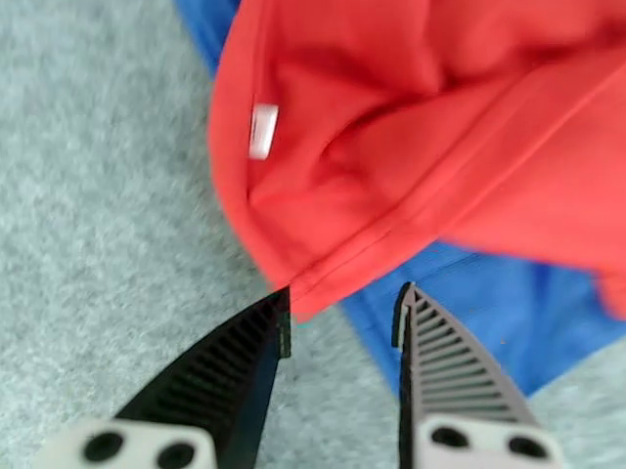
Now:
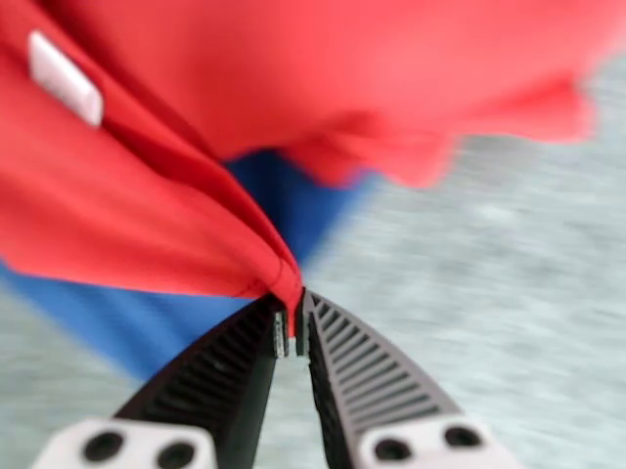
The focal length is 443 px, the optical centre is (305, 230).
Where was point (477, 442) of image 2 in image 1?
on the gripper
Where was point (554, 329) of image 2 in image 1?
out of view
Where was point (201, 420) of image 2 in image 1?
on the gripper
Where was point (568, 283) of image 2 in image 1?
out of view
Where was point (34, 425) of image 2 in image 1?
[278, 413]
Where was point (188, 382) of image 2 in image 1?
on the gripper
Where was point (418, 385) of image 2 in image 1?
on the gripper
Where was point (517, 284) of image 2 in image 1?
out of view
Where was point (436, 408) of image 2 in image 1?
on the gripper
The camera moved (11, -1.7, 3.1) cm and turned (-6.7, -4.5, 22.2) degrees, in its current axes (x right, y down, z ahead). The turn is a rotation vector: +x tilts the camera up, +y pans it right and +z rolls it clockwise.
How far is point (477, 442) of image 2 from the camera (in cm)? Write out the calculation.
Match in image 1: it moves with the camera, so can't triangulate
Depth ≈ 7.3 cm
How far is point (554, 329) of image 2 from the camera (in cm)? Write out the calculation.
Match in image 1: out of view, so can't triangulate
Depth ≈ 13.7 cm
